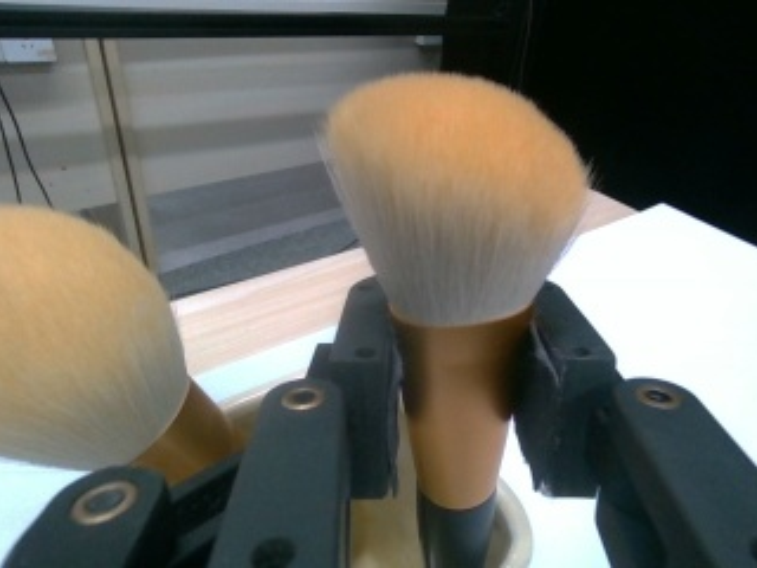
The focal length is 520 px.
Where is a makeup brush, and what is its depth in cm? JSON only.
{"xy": [46, 377], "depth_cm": 8.2}
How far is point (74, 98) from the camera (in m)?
1.095
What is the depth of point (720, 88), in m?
1.031
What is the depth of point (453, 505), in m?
0.101
